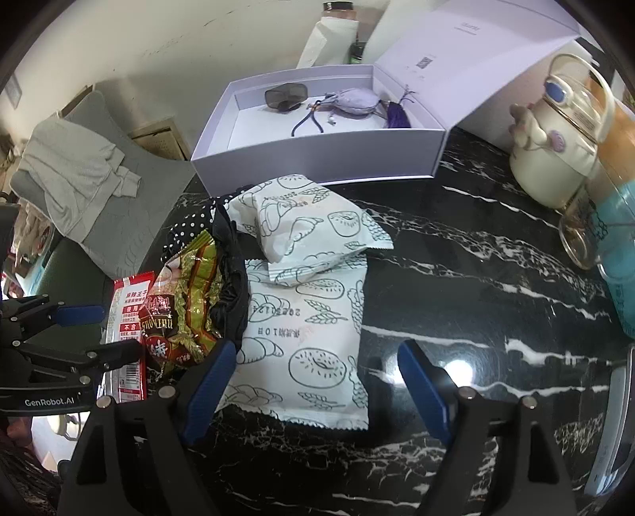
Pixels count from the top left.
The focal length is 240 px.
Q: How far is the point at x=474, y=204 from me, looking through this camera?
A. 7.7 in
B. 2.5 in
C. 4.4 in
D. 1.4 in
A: A
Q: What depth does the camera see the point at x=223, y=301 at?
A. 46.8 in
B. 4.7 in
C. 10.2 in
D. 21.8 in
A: B
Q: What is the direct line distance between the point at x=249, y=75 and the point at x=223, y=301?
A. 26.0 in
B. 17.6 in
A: A
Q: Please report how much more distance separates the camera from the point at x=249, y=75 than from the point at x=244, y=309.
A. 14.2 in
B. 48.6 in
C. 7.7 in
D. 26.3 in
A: A
